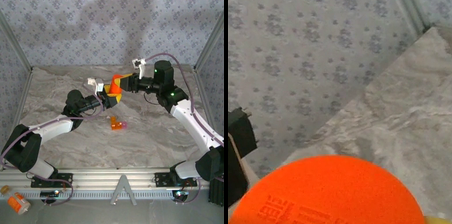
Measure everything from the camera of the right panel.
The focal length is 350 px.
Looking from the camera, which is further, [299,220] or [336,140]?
[336,140]

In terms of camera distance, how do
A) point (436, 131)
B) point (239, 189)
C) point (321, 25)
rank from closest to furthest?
point (239, 189), point (436, 131), point (321, 25)

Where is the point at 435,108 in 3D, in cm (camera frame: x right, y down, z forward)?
(17.2, -0.7, 63.5)

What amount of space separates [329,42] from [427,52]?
0.715 ft

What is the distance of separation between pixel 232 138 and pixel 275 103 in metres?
0.64

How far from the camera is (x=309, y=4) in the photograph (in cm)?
73.5

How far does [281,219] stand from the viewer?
0.08 meters

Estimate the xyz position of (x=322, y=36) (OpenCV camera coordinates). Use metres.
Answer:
(-0.041, -0.170, 0.774)

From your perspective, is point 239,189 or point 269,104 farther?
point 269,104

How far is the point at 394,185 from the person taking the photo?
0.299 feet

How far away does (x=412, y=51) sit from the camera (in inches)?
31.44

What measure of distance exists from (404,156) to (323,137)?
0.21 metres

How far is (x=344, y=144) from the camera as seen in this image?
0.69 m

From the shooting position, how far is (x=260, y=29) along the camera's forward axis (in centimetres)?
70.3

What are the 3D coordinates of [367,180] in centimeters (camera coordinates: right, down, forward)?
(0.7, 1.8, 9.2)

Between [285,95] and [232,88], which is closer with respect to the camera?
[232,88]

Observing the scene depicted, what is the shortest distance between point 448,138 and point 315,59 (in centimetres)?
35.8

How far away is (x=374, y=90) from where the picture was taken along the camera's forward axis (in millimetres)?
767

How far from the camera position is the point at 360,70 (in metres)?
0.85

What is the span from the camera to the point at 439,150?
1.850 feet

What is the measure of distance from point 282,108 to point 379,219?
71.7cm

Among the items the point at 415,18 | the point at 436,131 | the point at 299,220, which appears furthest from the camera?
the point at 415,18

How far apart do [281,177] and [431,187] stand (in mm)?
466
